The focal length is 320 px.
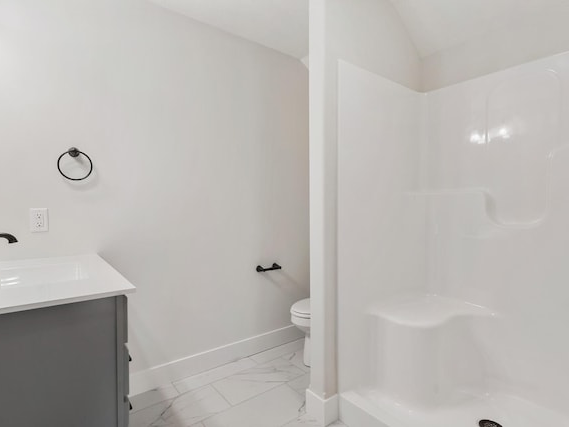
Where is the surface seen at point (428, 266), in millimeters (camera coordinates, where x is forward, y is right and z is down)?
(2127, 955, 352)

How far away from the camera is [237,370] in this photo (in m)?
2.21

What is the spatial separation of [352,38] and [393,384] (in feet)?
6.17

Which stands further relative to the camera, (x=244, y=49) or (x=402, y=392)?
(x=244, y=49)

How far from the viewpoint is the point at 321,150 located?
1658 millimetres

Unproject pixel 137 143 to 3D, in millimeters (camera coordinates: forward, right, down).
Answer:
(1908, -887, -422)

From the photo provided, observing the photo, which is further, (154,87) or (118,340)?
(154,87)

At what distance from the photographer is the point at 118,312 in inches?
43.0

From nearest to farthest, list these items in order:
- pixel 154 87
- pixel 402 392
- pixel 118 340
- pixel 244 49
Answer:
1. pixel 118 340
2. pixel 402 392
3. pixel 154 87
4. pixel 244 49

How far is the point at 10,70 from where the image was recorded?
1.54m

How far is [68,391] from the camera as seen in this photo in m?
1.00

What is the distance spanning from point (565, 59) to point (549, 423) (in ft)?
5.71

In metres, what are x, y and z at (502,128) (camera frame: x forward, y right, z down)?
(1.81, 1.23, -0.48)

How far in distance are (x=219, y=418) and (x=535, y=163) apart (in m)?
2.15

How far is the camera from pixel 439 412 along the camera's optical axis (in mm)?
1587

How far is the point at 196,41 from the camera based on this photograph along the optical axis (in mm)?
2122

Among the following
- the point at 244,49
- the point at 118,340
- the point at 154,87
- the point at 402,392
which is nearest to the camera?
the point at 118,340

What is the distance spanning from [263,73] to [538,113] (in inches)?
69.7

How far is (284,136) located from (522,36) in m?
1.61

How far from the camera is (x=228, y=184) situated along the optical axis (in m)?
2.29

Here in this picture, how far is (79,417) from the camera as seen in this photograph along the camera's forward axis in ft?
3.35

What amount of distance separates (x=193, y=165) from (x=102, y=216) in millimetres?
637

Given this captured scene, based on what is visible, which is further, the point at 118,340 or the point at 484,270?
the point at 484,270
